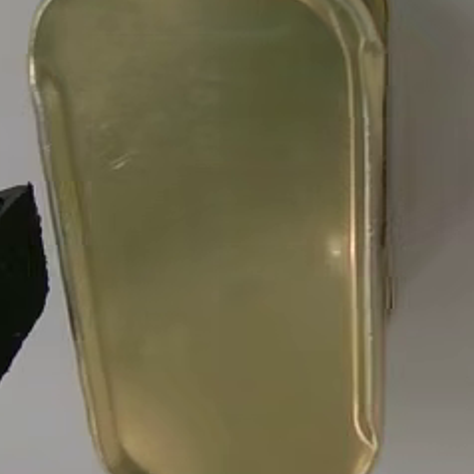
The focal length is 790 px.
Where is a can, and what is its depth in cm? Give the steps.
Pixel: (208, 62)
Opposite edges: (54, 214), (383, 214)
Size in the image = 383 − 54 = 329 px
True size ≈ 5.0 cm
Distance = focal length × true size / size in the image = 790 × 5.0 / 329 = 12.0 cm
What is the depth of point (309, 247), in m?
0.119
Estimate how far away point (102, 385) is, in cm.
12.9
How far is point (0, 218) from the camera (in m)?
0.114
